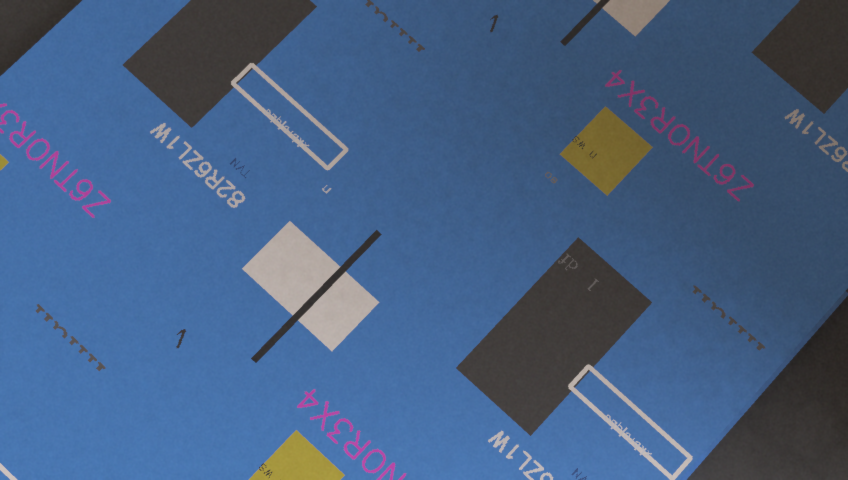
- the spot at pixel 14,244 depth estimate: 355 mm
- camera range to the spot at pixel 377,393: 351 mm
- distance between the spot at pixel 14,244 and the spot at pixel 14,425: 36 mm
